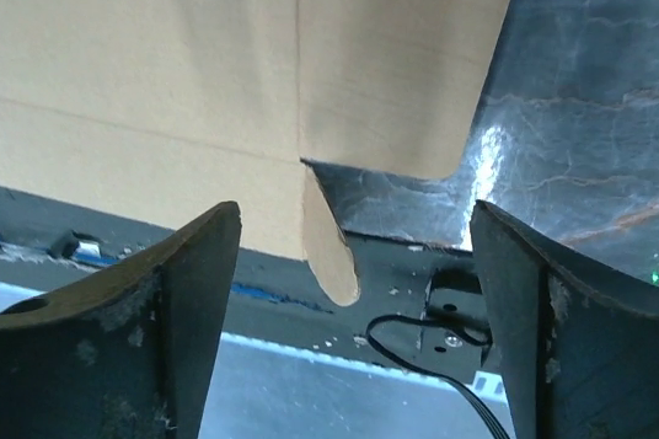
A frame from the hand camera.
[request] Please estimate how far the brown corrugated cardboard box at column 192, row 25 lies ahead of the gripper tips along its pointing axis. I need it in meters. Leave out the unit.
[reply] 0.050
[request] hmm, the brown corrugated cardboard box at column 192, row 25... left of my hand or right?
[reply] left
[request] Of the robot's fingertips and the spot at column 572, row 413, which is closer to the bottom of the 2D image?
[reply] the spot at column 572, row 413
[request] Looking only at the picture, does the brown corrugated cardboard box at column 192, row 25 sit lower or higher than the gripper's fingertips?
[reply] higher
